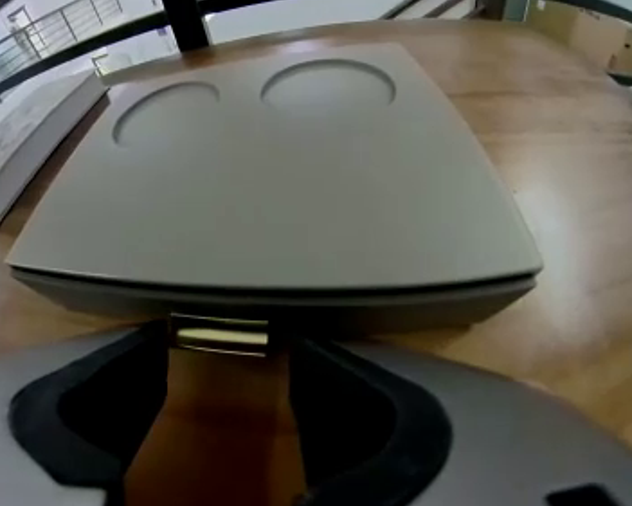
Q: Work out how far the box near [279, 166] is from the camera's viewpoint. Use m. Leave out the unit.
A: 0.118
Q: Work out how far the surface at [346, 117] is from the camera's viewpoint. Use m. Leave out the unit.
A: 0.134
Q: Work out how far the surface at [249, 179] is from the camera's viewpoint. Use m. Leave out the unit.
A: 0.114
